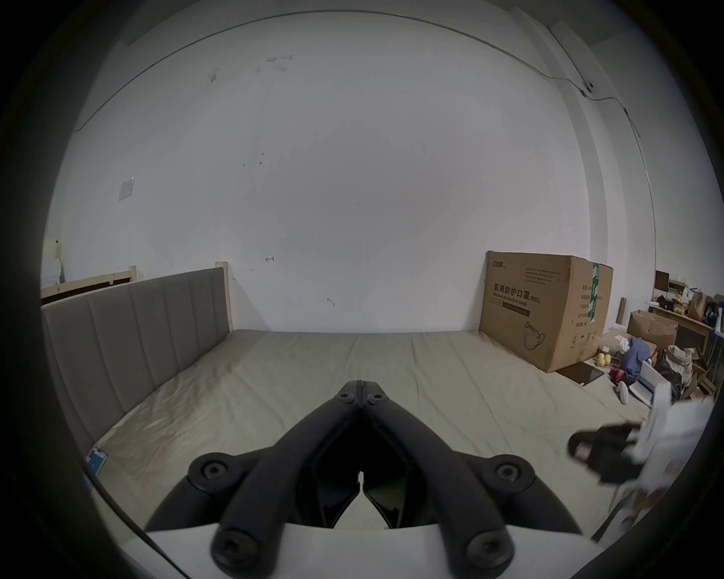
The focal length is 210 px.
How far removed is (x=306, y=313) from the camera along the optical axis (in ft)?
3.655

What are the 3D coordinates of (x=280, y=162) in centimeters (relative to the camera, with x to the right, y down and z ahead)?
(-43.8, -68.6, 96.1)

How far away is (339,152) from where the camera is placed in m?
0.983

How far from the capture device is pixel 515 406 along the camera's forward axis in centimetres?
48.4

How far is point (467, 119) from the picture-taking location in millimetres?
986

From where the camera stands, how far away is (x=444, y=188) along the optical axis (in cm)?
106.2

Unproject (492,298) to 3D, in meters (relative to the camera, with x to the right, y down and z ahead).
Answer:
(0.756, 0.050, 1.097)

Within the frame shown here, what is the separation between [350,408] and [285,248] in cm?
107.6

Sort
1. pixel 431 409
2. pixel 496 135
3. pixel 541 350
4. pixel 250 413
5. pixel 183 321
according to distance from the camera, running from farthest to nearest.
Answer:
pixel 496 135, pixel 541 350, pixel 183 321, pixel 431 409, pixel 250 413

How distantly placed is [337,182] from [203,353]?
1.044 m

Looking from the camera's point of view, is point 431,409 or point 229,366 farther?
point 229,366

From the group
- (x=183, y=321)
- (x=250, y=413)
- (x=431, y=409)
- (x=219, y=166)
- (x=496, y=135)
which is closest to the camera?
(x=250, y=413)

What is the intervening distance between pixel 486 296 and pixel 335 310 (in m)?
0.904

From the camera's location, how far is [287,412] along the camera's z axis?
1.610 feet

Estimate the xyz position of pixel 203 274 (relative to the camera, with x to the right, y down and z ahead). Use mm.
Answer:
(-725, -71, 797)

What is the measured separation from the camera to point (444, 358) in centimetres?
83.7

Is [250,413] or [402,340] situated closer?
[250,413]

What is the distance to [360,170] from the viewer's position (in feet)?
3.313

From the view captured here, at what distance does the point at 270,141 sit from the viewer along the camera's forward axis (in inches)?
36.62

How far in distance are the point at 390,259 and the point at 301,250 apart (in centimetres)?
46.0

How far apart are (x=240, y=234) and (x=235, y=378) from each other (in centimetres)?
75.7

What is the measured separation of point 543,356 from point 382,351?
0.733 metres
